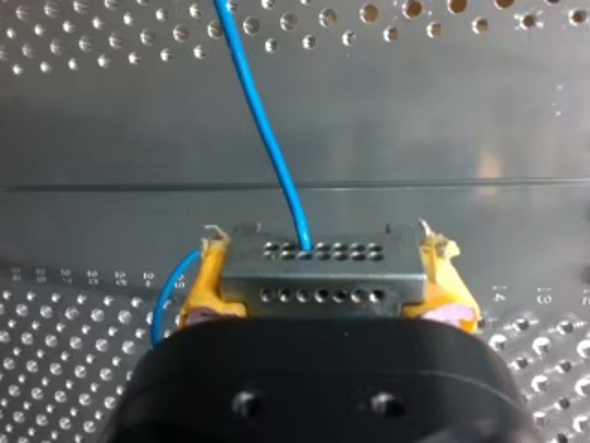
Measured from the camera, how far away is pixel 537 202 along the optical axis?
25.2 centimetres

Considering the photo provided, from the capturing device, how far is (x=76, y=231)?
1.136 ft

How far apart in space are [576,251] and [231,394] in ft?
0.741

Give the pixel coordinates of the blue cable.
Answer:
(264, 119)

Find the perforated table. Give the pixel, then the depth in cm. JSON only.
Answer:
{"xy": [43, 139], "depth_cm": 33.9}

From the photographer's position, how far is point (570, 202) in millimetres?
248

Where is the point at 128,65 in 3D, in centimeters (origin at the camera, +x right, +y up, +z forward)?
(-9.1, 8.5, 30.9)

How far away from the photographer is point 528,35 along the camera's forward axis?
23.9 centimetres

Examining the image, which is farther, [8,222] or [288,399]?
[8,222]

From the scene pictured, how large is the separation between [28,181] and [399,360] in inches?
12.95

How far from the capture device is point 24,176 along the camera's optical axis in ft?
1.149

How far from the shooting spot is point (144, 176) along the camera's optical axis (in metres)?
0.321

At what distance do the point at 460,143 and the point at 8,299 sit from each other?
12.10 inches

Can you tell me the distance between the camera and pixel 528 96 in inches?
9.62

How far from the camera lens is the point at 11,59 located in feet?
1.096

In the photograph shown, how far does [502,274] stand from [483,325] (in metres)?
0.029

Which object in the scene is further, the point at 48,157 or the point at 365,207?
the point at 48,157

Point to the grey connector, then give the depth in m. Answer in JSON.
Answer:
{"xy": [321, 253], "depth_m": 0.119}

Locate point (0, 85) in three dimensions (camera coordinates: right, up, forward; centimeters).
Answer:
(-17.5, 8.1, 34.1)

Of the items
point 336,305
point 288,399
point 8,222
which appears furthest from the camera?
point 8,222
